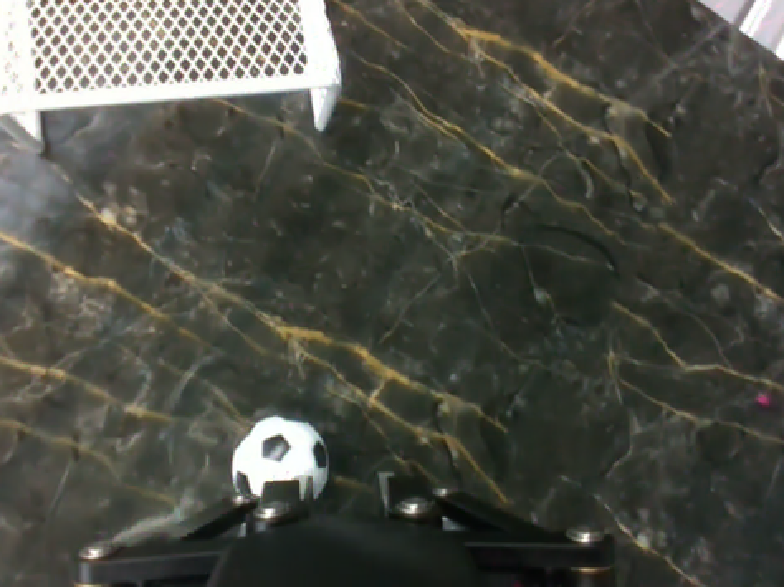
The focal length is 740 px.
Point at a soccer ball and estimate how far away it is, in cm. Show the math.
Location: (280, 453)
Edges: (234, 455), (328, 459)
Span in the image = sqrt((328 - 234)**2 + (459 - 455)**2) = 94 px
Real span ~ 3.4 cm
Depth = focal length * real span / span in the image = 740 * 3.4 / 94 = 26.8 cm
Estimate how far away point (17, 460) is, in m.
0.28
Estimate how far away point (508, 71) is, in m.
0.32
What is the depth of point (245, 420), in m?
0.29
